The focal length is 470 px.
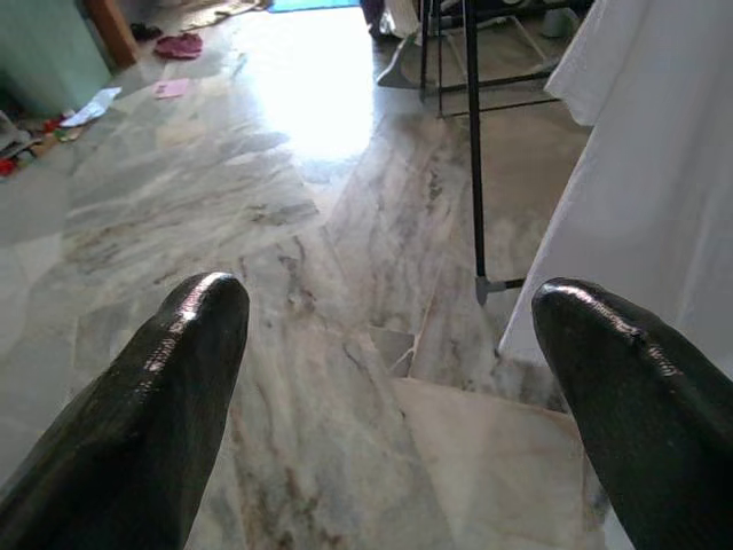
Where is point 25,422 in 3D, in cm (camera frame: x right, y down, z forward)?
(-69.1, 29.8, 92.7)

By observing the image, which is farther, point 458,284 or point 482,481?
point 458,284

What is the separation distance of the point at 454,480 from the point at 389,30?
133.8 centimetres

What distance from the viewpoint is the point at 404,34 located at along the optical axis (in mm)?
1422

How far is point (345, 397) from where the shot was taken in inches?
34.95

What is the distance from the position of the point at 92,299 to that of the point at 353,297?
64.1 centimetres

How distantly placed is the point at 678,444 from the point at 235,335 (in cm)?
7.6

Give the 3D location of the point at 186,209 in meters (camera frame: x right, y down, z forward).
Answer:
(-0.522, -0.179, 1.307)

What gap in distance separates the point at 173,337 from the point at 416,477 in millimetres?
794

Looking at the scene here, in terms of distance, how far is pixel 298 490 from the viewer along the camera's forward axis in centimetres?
78.8

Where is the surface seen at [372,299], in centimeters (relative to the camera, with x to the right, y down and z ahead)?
(0.1, 5.8, 103.0)

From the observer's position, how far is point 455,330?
3.140ft

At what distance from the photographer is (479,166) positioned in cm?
84.1

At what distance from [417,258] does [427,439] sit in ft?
1.400

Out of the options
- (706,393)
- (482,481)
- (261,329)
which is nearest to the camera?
(706,393)

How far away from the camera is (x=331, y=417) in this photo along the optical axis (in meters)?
0.865

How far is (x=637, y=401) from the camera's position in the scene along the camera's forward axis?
2.76 inches

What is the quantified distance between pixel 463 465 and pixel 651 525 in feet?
2.571

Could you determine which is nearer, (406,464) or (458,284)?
(406,464)

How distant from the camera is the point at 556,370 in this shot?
0.095m

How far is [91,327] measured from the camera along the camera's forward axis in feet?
3.509

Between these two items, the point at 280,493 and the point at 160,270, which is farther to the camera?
the point at 160,270

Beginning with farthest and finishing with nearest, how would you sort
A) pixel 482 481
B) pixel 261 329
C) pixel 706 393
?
1. pixel 261 329
2. pixel 482 481
3. pixel 706 393
